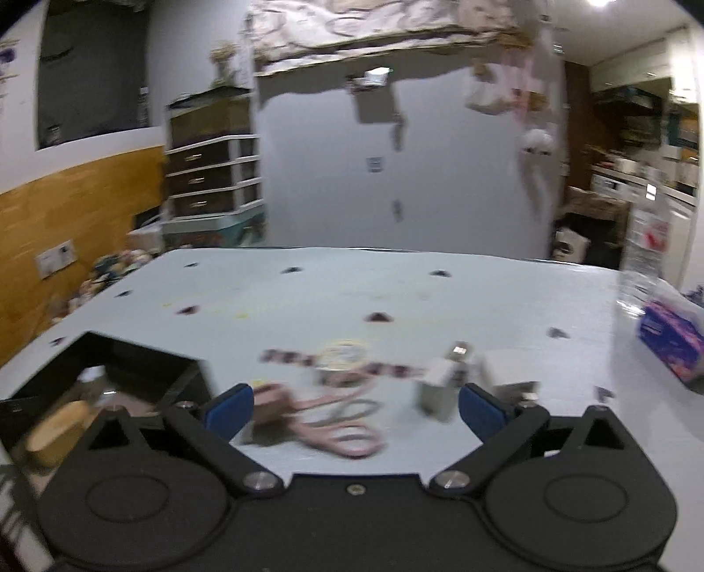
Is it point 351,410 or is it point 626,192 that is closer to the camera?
point 351,410

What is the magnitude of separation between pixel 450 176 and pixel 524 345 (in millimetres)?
860

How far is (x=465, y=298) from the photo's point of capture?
0.443 meters

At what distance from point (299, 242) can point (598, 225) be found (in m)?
1.127

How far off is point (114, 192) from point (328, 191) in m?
0.903

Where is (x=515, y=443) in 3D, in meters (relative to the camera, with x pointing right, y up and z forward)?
(0.037, -0.033, 0.066)

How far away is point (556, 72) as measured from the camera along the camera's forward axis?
2.437 feet

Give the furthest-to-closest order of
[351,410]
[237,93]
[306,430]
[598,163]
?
[598,163]
[237,93]
[351,410]
[306,430]

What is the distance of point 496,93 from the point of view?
0.841m

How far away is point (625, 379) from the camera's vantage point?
26.1cm

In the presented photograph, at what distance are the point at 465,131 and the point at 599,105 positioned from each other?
8.328 ft

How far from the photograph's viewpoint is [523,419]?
77 millimetres

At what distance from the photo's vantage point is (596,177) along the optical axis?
2134 millimetres

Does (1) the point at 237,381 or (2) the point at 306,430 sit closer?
(2) the point at 306,430

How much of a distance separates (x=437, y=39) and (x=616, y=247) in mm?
918

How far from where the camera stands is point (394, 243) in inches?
46.98

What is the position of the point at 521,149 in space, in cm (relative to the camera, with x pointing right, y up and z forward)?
(54.5, 52.4, 91.5)

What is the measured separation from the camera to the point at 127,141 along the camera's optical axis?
1015mm

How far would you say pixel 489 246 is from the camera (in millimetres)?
1104

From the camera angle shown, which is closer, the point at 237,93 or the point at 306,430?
the point at 306,430

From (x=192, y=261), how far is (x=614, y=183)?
9.243 feet

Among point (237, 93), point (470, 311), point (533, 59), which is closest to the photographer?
point (470, 311)

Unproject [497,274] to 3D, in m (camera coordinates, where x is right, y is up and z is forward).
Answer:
(0.229, 0.051, 0.505)
